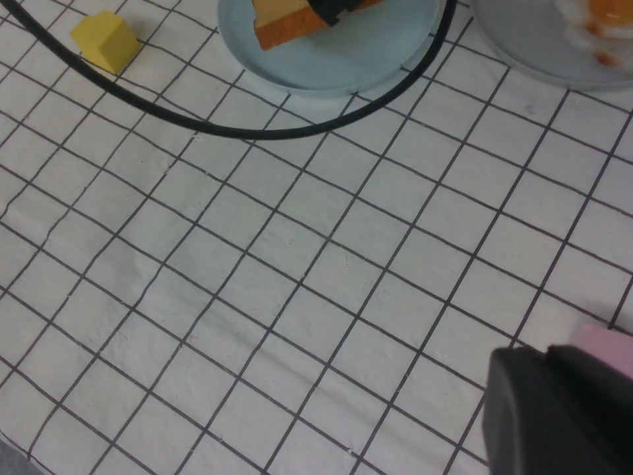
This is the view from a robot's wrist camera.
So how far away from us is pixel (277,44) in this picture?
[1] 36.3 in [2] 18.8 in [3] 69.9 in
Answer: [2]
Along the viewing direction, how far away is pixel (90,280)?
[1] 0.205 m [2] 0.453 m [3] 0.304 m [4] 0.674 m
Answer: [2]
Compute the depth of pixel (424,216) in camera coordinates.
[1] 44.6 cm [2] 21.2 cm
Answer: [1]
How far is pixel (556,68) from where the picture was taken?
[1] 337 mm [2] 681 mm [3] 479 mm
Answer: [3]
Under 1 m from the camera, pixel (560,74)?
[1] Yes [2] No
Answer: [1]
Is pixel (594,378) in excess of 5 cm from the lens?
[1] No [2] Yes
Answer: [2]
